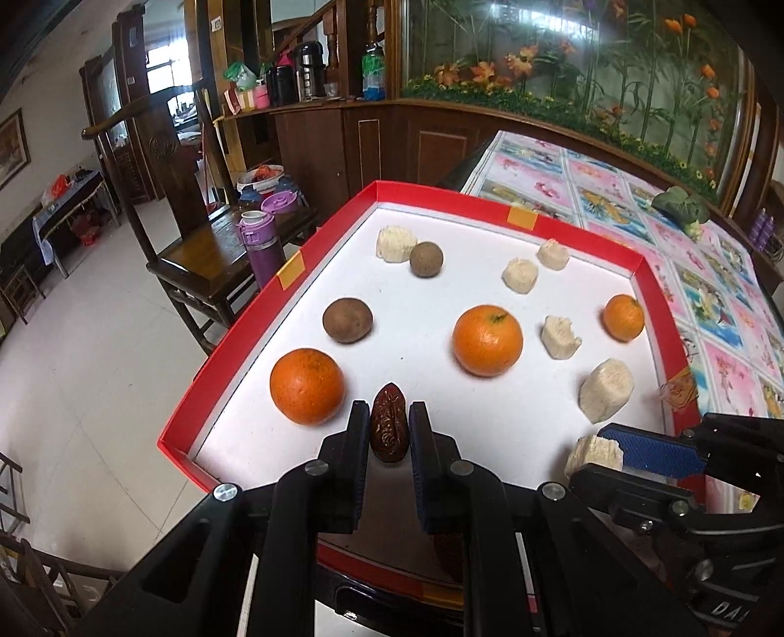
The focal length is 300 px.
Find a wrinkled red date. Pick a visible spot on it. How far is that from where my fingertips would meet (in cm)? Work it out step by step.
Where the fingertips would meet: at (388, 410), depth ≈ 13.1 cm
Wrinkled red date: at (387, 424), depth ≈ 11.9 cm
Forward = object depth - fingertip depth = 11.9 - 13.1 = -1.2 cm
Right of the fingertips ≈ 0.0 cm
Down from the fingertips ≈ 0.3 cm
Distance = √(forward² + right² + down²) = √((-1.2)² + 0.0² + 0.3²) = 1.2 cm
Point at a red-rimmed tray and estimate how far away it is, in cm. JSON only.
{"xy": [338, 216], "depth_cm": 21.4}
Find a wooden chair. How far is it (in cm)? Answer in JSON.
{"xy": [196, 255], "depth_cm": 71.6}
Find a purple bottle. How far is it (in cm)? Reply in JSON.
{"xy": [262, 245], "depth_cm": 44.9}
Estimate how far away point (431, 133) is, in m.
1.195
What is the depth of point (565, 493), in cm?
6.2
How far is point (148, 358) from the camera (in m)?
1.065
